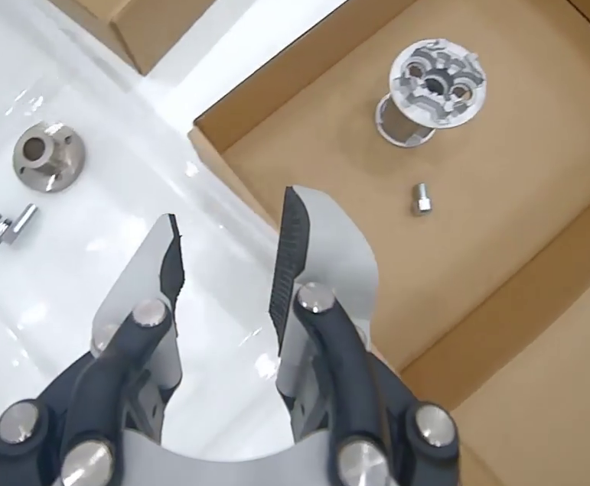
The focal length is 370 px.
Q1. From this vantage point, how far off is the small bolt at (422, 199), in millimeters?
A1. 275

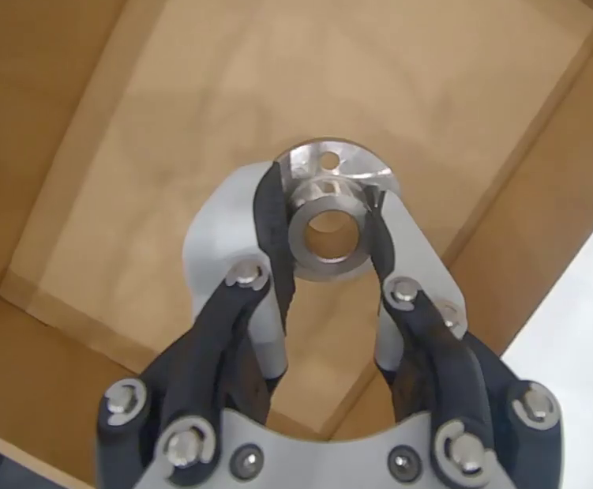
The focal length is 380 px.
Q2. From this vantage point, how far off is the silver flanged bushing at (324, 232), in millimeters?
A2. 143

